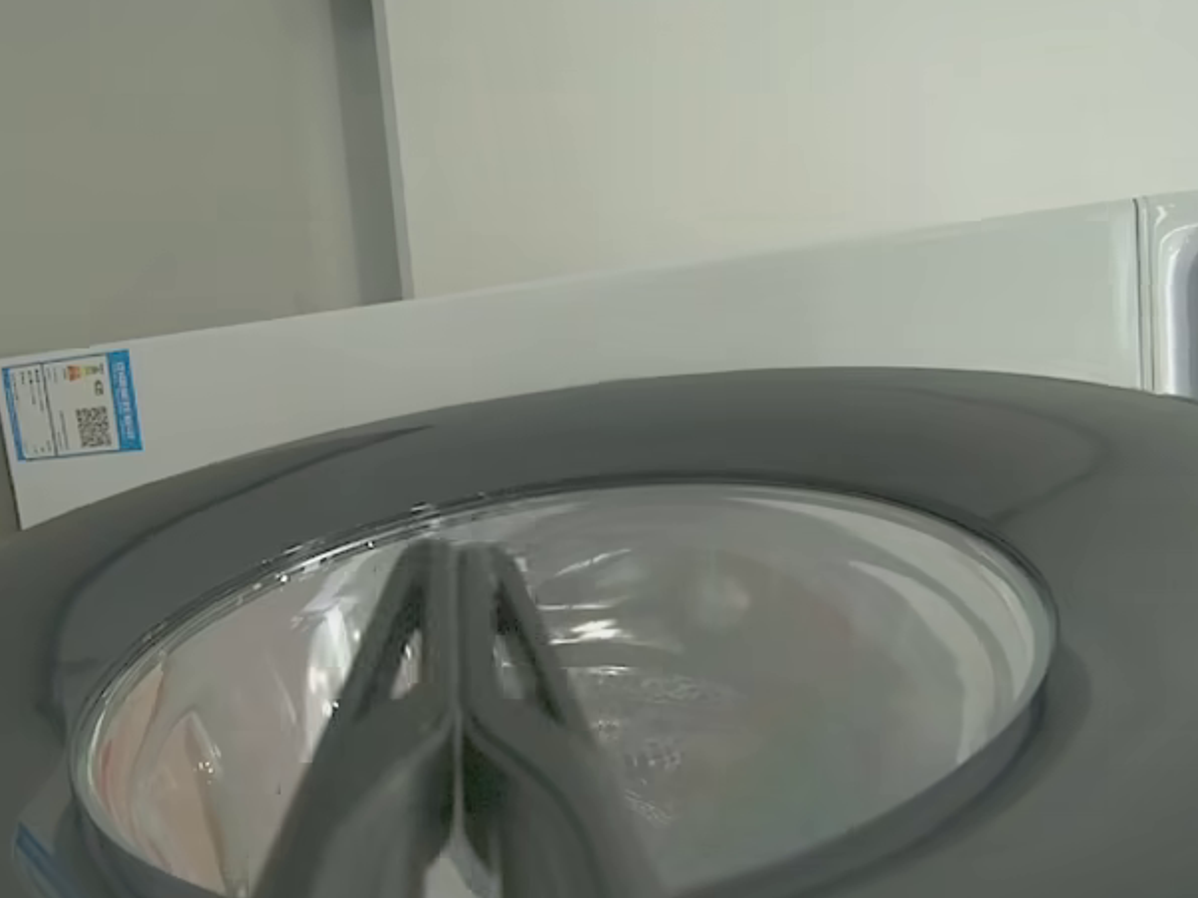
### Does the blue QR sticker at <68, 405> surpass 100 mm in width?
No

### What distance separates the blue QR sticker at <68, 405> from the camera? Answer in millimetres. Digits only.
624

